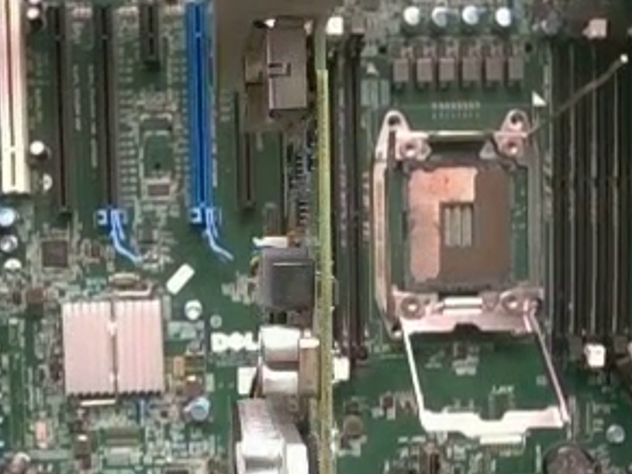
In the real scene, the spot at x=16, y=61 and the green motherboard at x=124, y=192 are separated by seventy-three millimetres, point to point.
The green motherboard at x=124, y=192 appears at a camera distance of three hundred eighty millimetres.
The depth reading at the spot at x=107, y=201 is three hundred seventy millimetres.
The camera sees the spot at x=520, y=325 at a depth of three hundred ninety millimetres.
